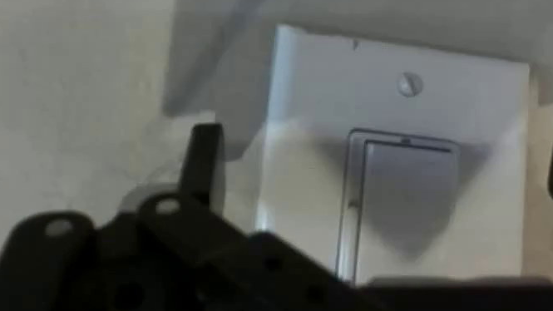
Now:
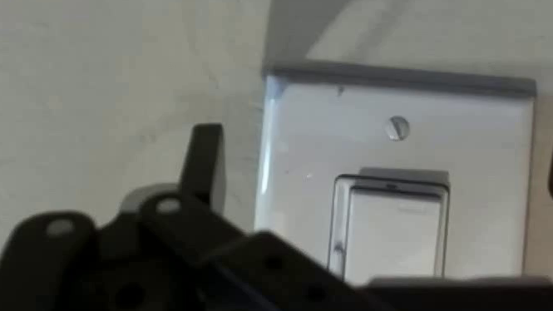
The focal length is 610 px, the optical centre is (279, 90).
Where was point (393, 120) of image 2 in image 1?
[407, 76]
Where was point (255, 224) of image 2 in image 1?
[261, 182]
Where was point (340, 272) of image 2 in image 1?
[354, 231]
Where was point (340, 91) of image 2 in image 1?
[355, 44]
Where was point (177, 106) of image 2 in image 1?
[175, 54]
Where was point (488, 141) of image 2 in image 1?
[493, 101]
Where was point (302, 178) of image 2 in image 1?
[314, 132]
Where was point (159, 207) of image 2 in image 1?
on the gripper
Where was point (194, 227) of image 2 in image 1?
on the gripper
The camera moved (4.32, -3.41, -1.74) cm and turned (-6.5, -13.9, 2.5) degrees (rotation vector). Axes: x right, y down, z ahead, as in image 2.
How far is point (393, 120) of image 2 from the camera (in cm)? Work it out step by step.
In image 1: (407, 76)
Lens distortion: small
Without the rotation = (407, 76) rotated by (6.5, 13.9, -2.5) degrees = (573, -8)
Disparity in x = 573 - 393 = 180 px
Pixels from centre = 573 - 279 = 294 px
Depth = (focal length · move right - pixels from centre · move ahead) / disparity = (610 · 4.32 - 294 · (-1.74)) / 180 = (2635.2 - (-511.56)) / 180 = 3146.76 / 180 = 17.5 cm
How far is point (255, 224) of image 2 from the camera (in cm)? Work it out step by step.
In image 1: (261, 182)
Lens distortion: small
Without the rotation = (261, 182) rotated by (6.5, 13.9, -2.5) degrees = (413, 111)
Disparity in x = 413 - 255 = 158 px
Pixels from centre = 413 - 279 = 134 px
Depth = (focal length · move right - pixels from centre · move ahead) / disparity = (610 · 4.32 - 134 · (-1.74)) / 158 = (2635.2 - (-233.16)) / 158 = 2868.36 / 158 = 18.2 cm
